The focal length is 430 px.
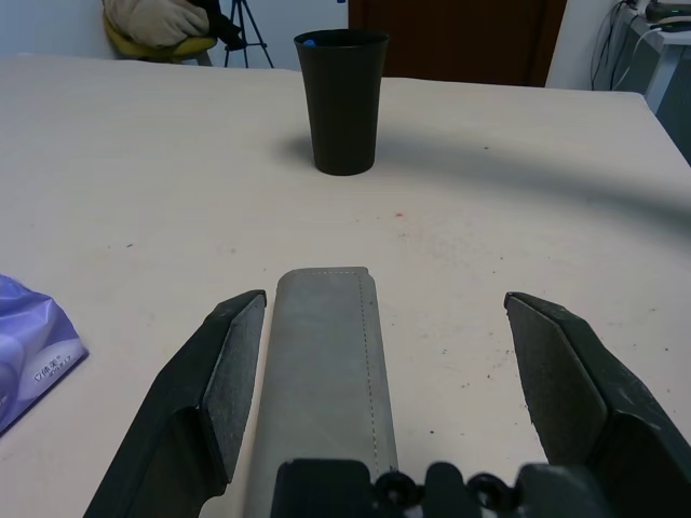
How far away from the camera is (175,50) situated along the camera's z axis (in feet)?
4.71

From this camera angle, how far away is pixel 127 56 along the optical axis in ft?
5.12

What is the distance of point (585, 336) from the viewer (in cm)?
8.9

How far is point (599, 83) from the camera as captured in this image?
5.818 feet

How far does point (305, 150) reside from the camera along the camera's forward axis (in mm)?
453

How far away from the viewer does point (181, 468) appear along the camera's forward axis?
7.4 centimetres

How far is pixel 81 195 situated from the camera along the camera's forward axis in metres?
0.39

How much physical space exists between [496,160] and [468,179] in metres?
0.06

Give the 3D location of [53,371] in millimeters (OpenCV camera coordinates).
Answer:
(-147, 56, 212)

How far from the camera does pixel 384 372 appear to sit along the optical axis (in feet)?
0.65

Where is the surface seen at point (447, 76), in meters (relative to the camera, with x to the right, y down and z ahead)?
(0.484, -0.875, 2.011)

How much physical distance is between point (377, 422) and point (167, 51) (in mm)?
1595

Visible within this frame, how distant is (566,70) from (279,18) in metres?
1.36

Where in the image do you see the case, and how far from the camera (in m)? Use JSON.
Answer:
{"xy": [325, 378], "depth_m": 0.190}

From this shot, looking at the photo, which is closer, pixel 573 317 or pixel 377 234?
pixel 573 317

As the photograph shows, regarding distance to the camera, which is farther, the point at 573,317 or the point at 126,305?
the point at 126,305

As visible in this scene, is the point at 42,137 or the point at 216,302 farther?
the point at 42,137

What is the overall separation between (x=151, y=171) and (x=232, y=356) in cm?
38.8
